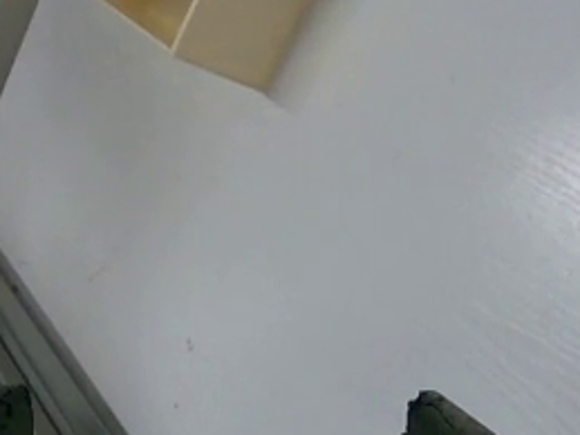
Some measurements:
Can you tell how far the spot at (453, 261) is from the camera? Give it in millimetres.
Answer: Approximately 432 millimeters.
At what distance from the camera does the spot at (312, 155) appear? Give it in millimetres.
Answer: Estimated at 516 millimeters.
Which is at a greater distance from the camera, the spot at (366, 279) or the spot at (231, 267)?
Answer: That's the spot at (231, 267).
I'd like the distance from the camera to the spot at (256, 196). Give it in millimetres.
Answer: It's about 543 millimeters away.
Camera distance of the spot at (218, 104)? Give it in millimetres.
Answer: The spot at (218, 104) sits about 590 millimeters away.
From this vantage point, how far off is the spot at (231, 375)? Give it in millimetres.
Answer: Roughly 527 millimeters.
